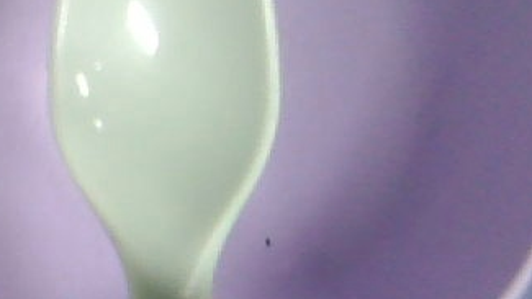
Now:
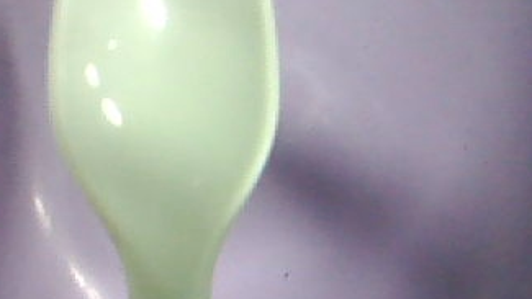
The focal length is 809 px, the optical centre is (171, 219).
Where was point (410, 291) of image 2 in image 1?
[331, 208]
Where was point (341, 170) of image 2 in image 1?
hidden
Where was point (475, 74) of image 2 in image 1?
[372, 37]
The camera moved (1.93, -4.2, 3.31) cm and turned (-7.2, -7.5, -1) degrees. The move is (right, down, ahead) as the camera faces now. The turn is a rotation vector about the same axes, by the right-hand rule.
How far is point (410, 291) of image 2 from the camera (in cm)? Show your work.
In image 1: (331, 208)
Lens distortion: small
With the camera's turn undone = (331, 208) rotated by (7.2, 7.5, 1) degrees = (448, 107)
Shift in y = 107 − 291 = -184 px
Pixels from centre = 107 − 219 = -112 px
Depth = (focal length × move down − pixels from centre × move ahead) ÷ shift = (809 × (-4.2) − (-112) × 3.31) ÷ (-184) = (-3397.8 − (-370.72)) ÷ (-184) = -3027.08 ÷ (-184) = 16.5 cm
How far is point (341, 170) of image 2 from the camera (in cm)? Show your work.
In image 1: hidden, so can't triangulate
Depth ≈ 16.7 cm
